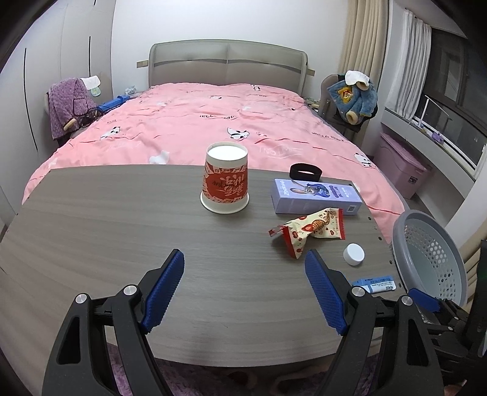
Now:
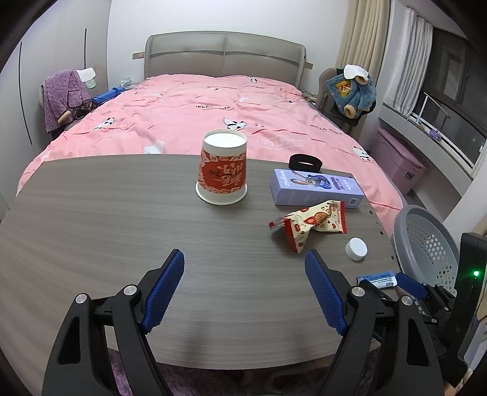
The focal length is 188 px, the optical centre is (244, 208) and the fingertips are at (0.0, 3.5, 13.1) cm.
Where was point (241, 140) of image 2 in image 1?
[242, 152]
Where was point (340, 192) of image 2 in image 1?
[338, 200]
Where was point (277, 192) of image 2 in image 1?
[277, 201]
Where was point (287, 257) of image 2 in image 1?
[286, 262]
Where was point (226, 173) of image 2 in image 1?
[229, 183]
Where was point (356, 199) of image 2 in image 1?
[354, 206]
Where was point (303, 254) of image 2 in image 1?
[302, 259]
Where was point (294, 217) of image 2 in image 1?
[292, 224]
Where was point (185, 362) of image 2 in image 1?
[188, 360]
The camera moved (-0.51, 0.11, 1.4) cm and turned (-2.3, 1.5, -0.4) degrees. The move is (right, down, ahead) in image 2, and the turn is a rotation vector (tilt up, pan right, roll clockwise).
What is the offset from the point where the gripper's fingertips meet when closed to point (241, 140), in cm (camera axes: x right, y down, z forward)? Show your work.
Same point in image 1: (242, 152)
Lens distortion: small
Corrected for the turn = (242, 152) rotated by (2.3, -1.5, 0.4) degrees = (237, 144)
Parallax in x = 237 - 241 = -4 px, too small to triangulate
Estimated depth ~ 21.2 cm
Right of the camera ~ -0.3 cm
Down from the camera ~ -8.0 cm
From the fingertips = (right, down, depth) - fingertips = (-0.3, -8.0, 21.2) - (0.0, 3.5, 13.1) = (-0.3, -11.5, 8.1) cm
Is that point where the fingertips would close? no
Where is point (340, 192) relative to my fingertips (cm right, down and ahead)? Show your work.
Same point in image 1: (338, 200)
Lens distortion: small
Corrected for the turn = (338, 200) rotated by (2.3, -1.5, 0.4) degrees = (332, 193)
Parallax in x = 332 - 340 = -8 px, too small to triangulate
Estimated depth ~ 25.2 cm
Right of the camera ~ 14.2 cm
Down from the camera ~ -2.3 cm
From the fingertips = (right, down, depth) - fingertips = (14.2, -2.3, 25.2) - (0.0, 3.5, 13.1) = (14.2, -5.8, 12.1) cm
Is that point where the fingertips would close? no
